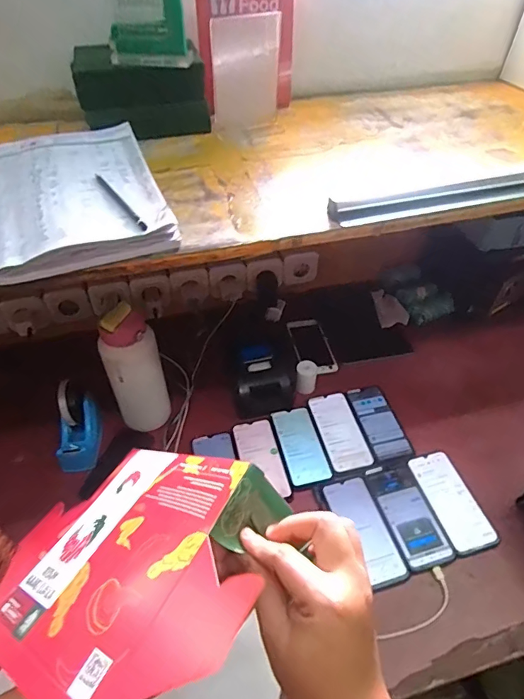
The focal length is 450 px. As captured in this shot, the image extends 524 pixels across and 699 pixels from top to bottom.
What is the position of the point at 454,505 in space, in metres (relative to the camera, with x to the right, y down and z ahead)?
(0.309, 0.250, 0.731)

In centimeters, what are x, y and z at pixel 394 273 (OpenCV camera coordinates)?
(30.5, -17.3, 104.5)

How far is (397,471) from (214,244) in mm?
500

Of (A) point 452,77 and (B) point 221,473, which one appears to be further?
(A) point 452,77

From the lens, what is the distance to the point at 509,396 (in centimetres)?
87.7

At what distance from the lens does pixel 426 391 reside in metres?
0.881

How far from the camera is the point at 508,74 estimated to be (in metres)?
0.887

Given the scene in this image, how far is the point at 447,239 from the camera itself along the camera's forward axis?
3.278ft

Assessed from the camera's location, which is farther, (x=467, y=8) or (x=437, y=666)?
(x=467, y=8)

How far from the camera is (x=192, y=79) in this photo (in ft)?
2.173

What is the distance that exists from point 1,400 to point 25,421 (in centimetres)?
5.7

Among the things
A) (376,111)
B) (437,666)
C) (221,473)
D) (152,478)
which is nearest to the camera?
(221,473)

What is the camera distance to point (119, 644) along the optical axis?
269 mm

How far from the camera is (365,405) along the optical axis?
87.0 cm

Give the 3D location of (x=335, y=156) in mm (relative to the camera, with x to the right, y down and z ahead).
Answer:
(110, -289, 682)

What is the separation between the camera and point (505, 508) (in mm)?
735

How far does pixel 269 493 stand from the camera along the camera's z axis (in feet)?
1.116

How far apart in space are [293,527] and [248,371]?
0.545 m

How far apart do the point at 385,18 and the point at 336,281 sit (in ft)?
1.609

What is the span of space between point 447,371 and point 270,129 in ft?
1.841

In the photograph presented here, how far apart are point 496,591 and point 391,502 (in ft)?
0.600

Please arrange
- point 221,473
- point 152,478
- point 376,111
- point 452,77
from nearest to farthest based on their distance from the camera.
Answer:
1. point 221,473
2. point 152,478
3. point 376,111
4. point 452,77

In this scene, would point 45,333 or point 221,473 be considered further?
point 45,333
